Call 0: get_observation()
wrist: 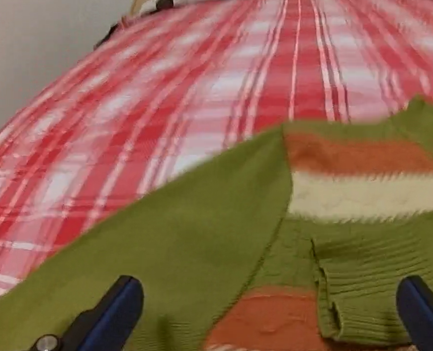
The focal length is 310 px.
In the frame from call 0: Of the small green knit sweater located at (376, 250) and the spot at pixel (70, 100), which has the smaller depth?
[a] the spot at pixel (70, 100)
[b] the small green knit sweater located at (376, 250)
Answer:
b
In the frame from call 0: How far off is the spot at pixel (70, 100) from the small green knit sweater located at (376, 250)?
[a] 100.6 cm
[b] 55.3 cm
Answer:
b
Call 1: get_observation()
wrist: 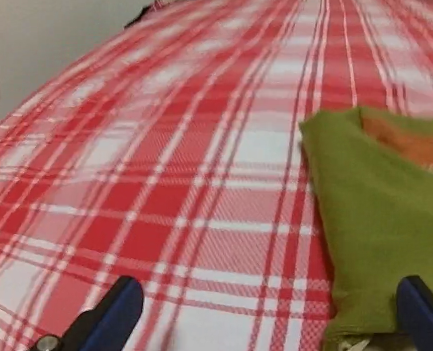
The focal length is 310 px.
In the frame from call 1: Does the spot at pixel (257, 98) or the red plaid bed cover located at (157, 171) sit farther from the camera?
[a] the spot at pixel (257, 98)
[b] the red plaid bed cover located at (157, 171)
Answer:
a
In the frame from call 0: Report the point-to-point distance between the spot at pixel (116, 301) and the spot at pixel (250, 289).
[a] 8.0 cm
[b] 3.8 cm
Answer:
a
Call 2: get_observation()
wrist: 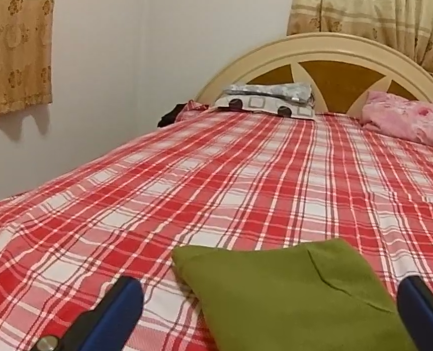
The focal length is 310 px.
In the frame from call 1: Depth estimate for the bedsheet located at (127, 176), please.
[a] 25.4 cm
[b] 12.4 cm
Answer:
a
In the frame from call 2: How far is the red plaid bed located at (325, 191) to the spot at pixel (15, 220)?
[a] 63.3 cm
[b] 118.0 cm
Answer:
a
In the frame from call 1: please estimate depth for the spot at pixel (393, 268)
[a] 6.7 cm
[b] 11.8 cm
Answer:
b
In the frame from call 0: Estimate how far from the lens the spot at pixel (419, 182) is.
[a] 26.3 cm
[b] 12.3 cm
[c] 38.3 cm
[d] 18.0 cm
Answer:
d
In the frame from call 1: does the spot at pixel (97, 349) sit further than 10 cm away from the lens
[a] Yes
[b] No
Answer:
b
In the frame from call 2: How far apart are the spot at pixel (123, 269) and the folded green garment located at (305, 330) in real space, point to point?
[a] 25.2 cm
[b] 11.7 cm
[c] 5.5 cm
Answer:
a
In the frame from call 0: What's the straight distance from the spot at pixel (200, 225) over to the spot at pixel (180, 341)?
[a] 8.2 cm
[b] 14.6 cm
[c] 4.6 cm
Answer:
a
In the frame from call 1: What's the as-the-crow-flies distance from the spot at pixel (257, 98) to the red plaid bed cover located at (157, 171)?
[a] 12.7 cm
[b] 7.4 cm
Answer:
a
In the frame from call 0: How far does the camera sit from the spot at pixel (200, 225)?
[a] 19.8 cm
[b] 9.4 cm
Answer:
a
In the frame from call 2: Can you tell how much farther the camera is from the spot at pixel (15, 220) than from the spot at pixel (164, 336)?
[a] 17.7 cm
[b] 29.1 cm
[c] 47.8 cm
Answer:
a
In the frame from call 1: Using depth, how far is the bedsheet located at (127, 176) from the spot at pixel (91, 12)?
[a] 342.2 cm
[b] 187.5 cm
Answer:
b
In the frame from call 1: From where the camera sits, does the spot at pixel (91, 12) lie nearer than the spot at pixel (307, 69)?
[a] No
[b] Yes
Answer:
a
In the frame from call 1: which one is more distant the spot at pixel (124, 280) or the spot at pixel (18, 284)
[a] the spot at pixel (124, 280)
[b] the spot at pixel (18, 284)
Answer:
b
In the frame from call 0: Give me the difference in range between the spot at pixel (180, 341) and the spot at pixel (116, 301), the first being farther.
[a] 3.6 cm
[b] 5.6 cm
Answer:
a
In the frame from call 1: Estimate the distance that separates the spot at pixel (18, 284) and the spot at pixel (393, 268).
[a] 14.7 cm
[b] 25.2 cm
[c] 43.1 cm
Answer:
b
